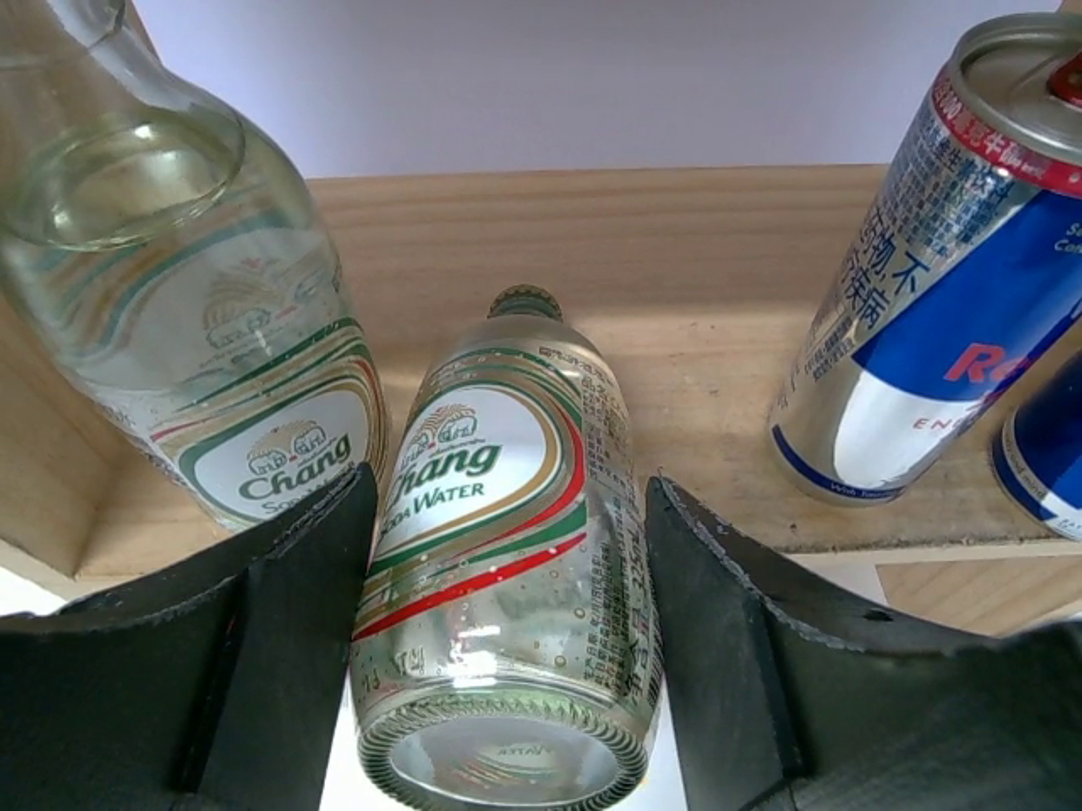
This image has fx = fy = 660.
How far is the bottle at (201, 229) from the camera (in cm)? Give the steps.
Real size ≈ 6.2 cm
Edges: (46, 347), (289, 164)
Size in pixels = sqrt((289 - 46)^2 + (347 - 164)^2) = 304 px
Distance from the camera = focal length * real size / size in pixels = 660 * 6.2 / 304 = 13.5 cm
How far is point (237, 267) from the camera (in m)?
0.132
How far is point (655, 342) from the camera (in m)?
0.259
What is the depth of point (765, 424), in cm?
23.7
